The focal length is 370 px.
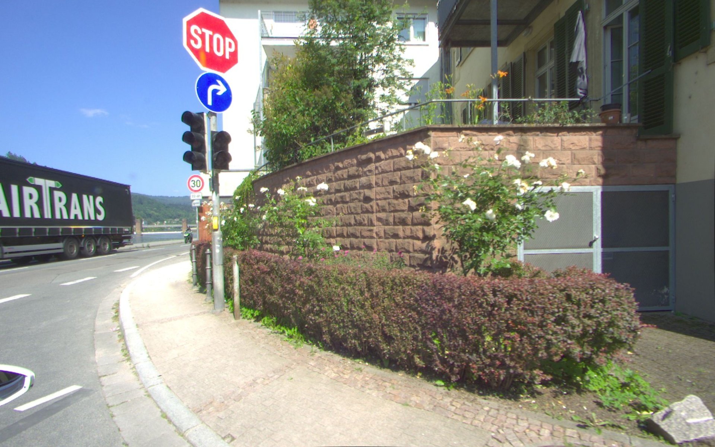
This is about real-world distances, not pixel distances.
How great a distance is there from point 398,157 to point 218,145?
2.68 meters

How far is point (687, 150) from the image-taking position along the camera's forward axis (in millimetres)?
4732

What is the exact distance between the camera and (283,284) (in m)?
4.62

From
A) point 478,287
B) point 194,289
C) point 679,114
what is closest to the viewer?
point 478,287

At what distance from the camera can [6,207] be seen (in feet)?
44.9

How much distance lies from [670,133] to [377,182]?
12.8 feet

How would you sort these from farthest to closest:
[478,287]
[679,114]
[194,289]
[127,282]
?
[127,282], [194,289], [679,114], [478,287]

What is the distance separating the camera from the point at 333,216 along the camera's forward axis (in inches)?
247

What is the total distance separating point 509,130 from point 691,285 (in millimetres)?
3012

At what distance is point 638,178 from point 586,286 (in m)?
3.34

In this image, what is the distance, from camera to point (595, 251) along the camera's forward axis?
15.6 feet

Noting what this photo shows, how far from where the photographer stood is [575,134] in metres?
4.75

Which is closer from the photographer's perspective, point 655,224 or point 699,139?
point 699,139

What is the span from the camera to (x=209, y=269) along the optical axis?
6.42m

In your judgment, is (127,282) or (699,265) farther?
(127,282)

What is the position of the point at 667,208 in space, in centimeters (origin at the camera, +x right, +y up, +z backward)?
(420, 29, -497)

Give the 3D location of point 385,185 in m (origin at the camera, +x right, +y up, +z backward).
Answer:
(0.40, 0.62, -5.24)

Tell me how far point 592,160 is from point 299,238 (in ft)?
14.7

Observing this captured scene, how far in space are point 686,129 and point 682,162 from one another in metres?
0.40

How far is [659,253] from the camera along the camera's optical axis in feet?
16.5

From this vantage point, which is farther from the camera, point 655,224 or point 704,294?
point 655,224

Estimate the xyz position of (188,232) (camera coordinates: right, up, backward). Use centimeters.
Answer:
(-1699, -24, -3664)

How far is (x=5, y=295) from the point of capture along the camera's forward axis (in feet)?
26.0
